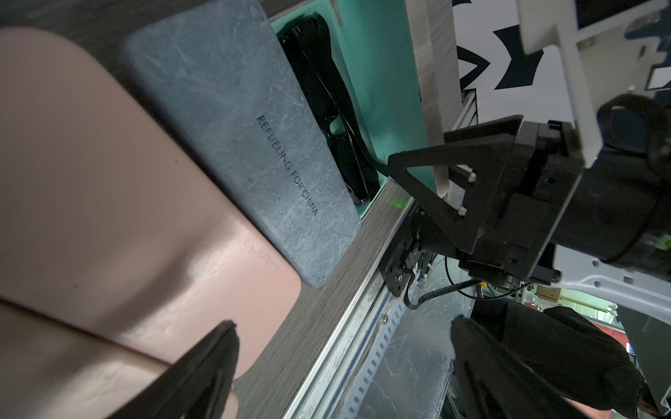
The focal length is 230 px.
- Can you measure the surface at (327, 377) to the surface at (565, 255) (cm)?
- Around 26.5 centimetres.
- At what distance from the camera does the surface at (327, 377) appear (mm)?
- Around 243 millimetres.
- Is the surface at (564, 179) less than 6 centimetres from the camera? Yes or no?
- No.
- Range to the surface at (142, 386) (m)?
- Around 0.099 metres.
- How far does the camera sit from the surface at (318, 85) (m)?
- Around 0.163 metres.
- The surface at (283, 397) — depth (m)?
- Around 0.203 metres.
